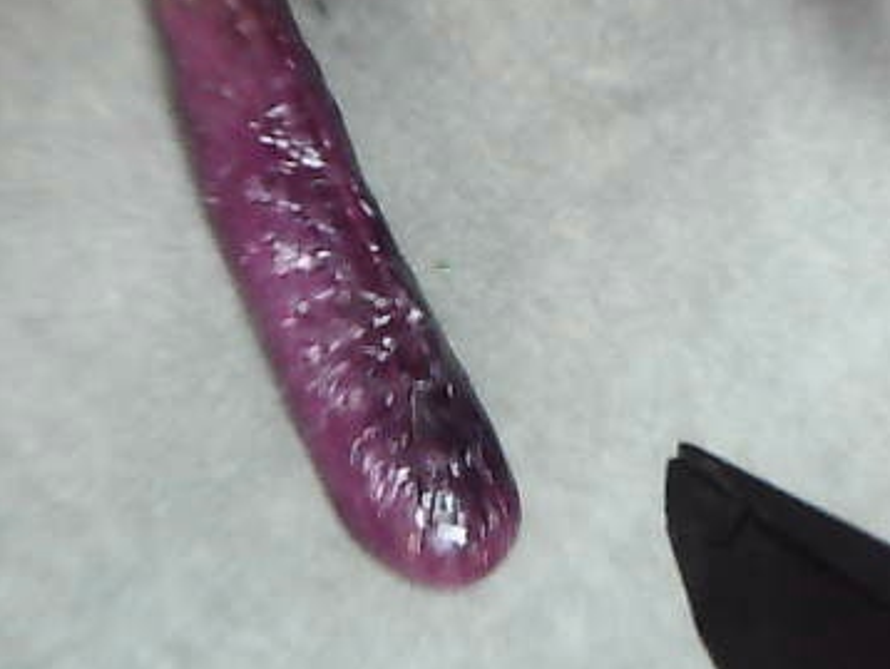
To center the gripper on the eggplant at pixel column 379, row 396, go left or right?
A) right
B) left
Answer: A
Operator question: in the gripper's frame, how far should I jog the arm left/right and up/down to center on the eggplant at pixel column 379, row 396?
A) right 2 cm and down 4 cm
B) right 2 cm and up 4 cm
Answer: A
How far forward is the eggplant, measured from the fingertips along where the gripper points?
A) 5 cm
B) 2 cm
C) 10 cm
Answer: C
